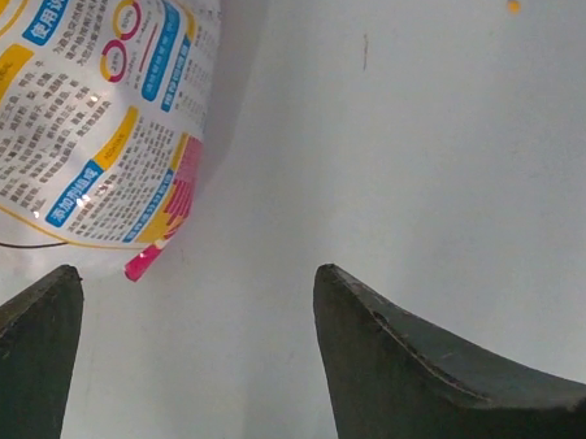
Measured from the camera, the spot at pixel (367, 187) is 39.2 cm away.
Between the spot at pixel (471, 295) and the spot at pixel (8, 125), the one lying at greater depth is the spot at pixel (471, 295).
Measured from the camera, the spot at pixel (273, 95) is 40.4 cm away.
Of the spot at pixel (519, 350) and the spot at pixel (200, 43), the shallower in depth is the spot at pixel (200, 43).
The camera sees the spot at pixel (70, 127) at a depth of 23.8 cm.
